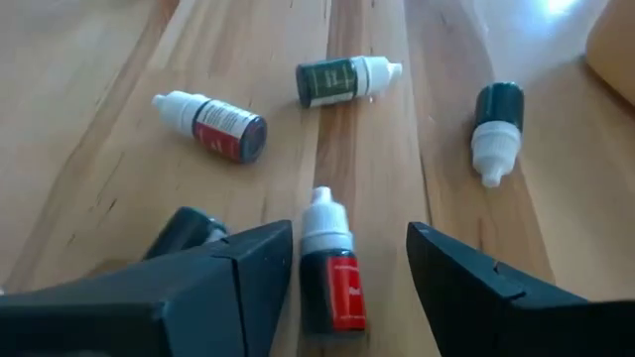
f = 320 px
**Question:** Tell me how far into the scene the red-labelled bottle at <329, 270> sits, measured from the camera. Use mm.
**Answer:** 97 mm

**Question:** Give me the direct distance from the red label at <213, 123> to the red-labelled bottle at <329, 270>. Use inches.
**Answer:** 2.7 in

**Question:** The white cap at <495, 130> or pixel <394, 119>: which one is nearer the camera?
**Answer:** The white cap at <495, 130>

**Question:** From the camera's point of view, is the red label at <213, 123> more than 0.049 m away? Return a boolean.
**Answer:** True

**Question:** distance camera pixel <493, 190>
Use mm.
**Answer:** 134 mm

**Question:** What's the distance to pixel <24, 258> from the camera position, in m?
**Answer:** 0.109 m

